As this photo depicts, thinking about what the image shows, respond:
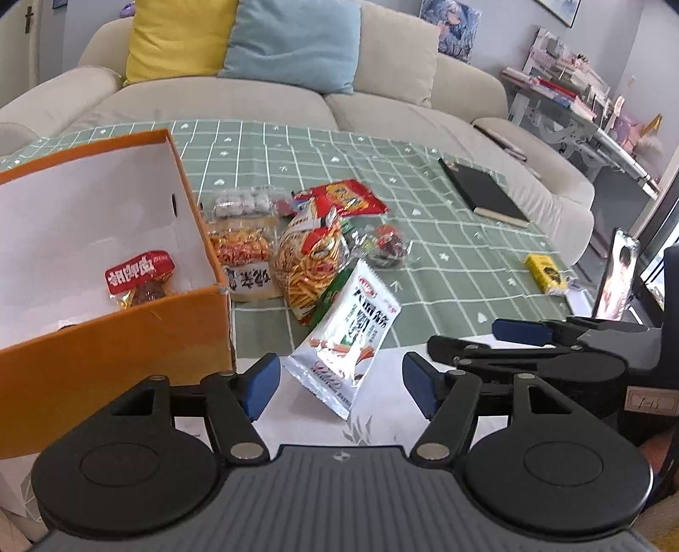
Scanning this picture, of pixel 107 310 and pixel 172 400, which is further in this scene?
pixel 107 310

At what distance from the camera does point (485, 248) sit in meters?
0.440

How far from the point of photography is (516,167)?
2.819 feet

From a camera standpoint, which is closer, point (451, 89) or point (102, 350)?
point (102, 350)

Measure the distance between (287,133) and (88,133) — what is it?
44.1 cm

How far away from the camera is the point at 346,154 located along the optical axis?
560mm

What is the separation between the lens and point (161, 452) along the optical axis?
53mm

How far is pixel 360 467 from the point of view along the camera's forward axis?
5.6cm

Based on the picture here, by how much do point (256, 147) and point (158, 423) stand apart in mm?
525

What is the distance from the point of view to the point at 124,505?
0.036 m

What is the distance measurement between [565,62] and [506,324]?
193.7 cm

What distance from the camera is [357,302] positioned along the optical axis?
0.264 meters

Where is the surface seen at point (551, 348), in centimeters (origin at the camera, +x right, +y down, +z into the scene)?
(11.3, 3.5, 14.1)

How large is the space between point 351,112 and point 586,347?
80.9cm

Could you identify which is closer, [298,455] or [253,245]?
[298,455]

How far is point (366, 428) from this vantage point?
0.217m

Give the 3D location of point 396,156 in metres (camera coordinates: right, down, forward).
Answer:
(0.115, -0.263, 0.616)

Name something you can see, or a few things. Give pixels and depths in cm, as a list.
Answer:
- orange box [127, 339]: 11.8 cm
- white snack packet [346, 335]: 24.0 cm
